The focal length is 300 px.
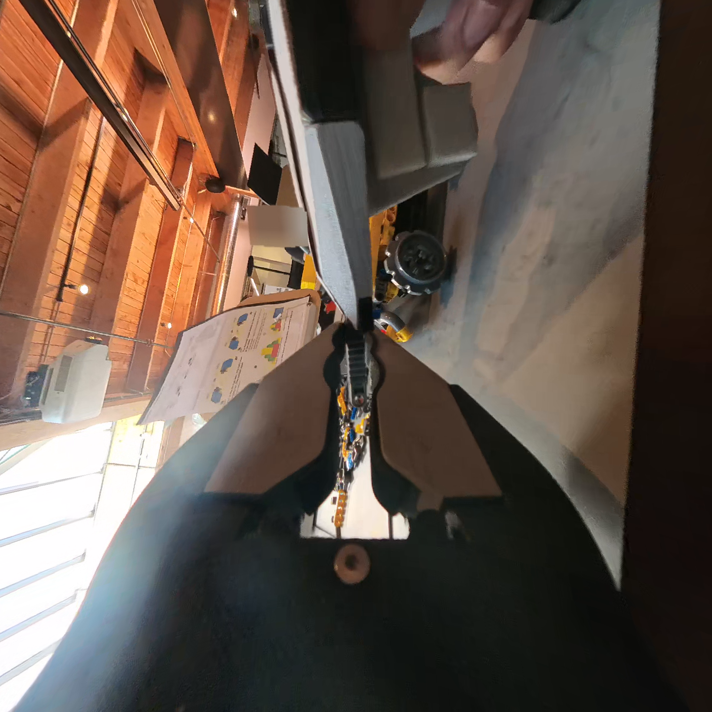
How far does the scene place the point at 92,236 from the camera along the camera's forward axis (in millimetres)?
3722

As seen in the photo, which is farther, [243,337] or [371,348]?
[243,337]

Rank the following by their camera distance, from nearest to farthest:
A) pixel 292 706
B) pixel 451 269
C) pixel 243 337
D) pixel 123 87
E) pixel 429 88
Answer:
pixel 292 706 → pixel 429 88 → pixel 451 269 → pixel 243 337 → pixel 123 87

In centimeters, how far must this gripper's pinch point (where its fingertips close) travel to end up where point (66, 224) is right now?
470.1

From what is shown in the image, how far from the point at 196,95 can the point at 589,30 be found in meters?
6.323

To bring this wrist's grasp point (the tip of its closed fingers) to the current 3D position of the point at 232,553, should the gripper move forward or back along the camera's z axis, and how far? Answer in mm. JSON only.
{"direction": "back", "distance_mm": 101}

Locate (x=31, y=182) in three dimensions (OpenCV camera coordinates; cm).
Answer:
(-306.5, -164.2, 282.4)

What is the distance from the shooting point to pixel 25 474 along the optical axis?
14.273 ft

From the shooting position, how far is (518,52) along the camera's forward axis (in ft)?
0.487

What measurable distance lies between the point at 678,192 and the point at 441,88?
6.9 centimetres

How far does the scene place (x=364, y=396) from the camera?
14.8 centimetres

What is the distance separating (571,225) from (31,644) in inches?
305.39

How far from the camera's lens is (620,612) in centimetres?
4.8

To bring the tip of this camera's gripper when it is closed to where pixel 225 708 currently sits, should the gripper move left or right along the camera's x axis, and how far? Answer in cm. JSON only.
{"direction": "left", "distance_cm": 1.6}

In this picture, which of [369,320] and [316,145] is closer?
[316,145]

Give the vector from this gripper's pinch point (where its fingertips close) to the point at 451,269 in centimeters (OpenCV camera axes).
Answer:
(5.7, -3.6, 2.6)

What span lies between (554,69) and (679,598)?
6.87 inches

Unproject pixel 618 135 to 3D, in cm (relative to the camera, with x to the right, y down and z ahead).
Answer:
(7.7, -6.5, 8.8)

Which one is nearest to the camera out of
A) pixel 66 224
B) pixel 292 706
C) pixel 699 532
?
pixel 292 706

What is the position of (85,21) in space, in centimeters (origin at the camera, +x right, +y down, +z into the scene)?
(-268.5, -331.7, 296.1)

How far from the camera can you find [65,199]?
292.9 cm

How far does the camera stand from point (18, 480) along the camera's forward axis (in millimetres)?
4312

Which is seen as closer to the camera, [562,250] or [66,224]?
[562,250]

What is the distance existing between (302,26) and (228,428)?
96mm

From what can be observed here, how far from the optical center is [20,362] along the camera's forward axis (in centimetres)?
274.4

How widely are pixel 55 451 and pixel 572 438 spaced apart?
6.823 metres

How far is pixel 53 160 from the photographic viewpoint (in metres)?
2.881
